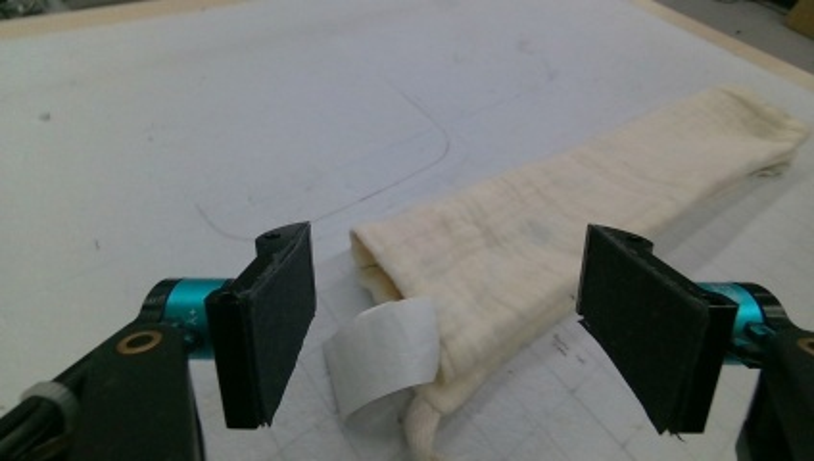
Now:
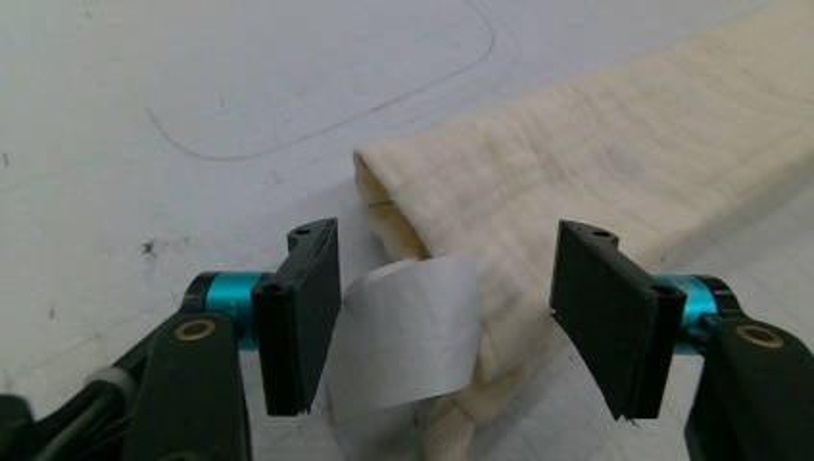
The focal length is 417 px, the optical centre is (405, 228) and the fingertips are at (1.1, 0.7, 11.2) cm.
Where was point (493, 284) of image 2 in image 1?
[448, 315]
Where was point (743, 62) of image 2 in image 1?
[624, 157]
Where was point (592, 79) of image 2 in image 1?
[517, 173]
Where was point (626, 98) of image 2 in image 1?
[541, 186]
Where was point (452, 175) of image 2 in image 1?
[418, 244]
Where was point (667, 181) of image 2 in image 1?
[569, 242]
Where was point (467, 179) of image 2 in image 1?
[429, 246]
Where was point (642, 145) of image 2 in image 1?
[553, 218]
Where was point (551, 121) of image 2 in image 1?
[488, 204]
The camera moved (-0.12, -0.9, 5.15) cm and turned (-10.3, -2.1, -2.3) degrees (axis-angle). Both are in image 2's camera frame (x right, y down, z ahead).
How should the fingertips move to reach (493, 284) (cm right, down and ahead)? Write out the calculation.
Same point in image 1: (448, 315)
Lens distortion: small
With the camera's turn undone = (448, 315) rotated by (10.3, 2.1, 2.3) degrees = (460, 241)
Parallax in y = 241 - 284 = -43 px
Pixels from centre = 241 - 228 = 13 px
Depth = (focal length × move down - pixels from centre × move ahead) / parallax = (417 × (-0.9) - 13 × 5.15) / (-43) = (-375.3 - 66.95) / (-43) = -442.25 / (-43) = 10.3 cm
Right of the camera = (x - centre x) × depth / focal length = (493 - 405) × 10.3 / 417 = 2.2 cm
Down from the camera = (y - centre y) × depth / focal length = (284 - 228) × 10.3 / 417 = 1.4 cm
From the fingertips = (right, down, depth) - fingertips = (2.2, 1.4, 10.3) - (1.1, 0.7, 11.2) = (1.1, 0.7, -0.9) cm
Would closing now pinch that exact spot? yes
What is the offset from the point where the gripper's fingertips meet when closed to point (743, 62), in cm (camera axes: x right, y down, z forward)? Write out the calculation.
Same point in image 1: (624, 157)
Lens distortion: small
With the camera's turn undone = (624, 157) rotated by (10.3, 2.1, 2.3) degrees = (659, 84)
Parallax in x = 659 - 743 = -84 px
Pixels from centre = 659 - 405 = 254 px
Depth = (focal length × move right - pixels from centre × move ahead) / parallax = (417 × (-0.12) - 254 × 5.15) / (-84) = (-50.04 - 1308.1) / (-84) = -1358.14 / (-84) = 16.2 cm
Right of the camera ≈ 13.3 cm
Down from the camera ≈ -6.5 cm
From the fingertips = (right, down, depth) - fingertips = (13.3, -6.5, 16.2) - (1.1, 0.7, 11.2) = (12.2, -7.2, 5.0) cm
Would closing now pinch that exact spot? no
